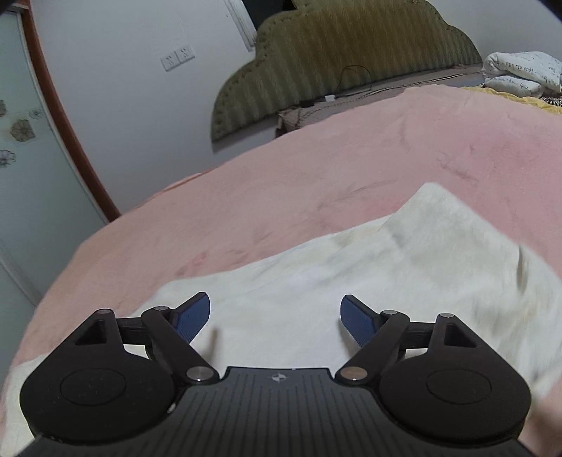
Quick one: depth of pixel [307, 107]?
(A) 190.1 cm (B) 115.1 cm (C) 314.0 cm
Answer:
(B)
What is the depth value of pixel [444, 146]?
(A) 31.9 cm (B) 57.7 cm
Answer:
(A)
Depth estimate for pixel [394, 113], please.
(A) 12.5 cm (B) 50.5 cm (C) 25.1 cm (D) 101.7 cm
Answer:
(B)
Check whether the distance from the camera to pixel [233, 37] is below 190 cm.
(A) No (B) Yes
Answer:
(B)
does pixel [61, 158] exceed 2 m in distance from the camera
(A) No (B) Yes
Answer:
(A)
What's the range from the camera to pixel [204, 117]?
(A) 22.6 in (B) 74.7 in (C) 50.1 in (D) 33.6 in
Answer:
(C)
